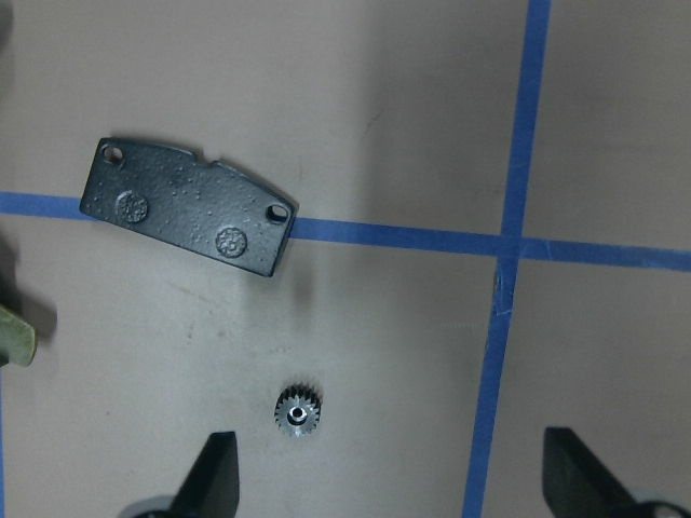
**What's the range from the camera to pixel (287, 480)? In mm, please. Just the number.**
254

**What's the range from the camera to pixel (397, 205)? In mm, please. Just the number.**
232

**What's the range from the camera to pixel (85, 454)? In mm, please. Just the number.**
249

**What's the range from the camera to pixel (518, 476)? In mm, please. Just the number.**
257

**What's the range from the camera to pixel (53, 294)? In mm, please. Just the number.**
235

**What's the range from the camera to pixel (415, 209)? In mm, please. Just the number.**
233

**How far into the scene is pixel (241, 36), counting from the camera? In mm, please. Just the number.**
218

